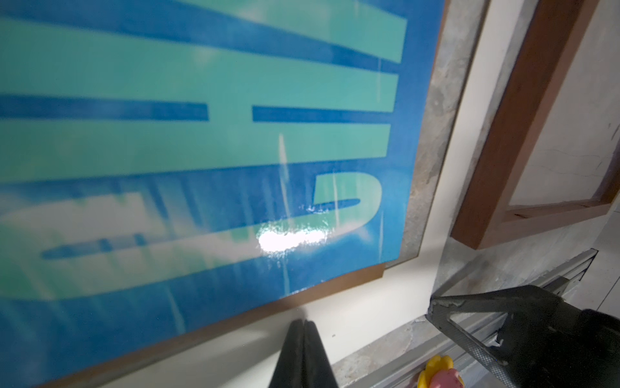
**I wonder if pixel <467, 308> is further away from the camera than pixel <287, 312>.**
Yes

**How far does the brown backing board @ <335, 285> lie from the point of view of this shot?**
85 mm

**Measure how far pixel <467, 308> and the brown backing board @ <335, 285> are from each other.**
118 mm

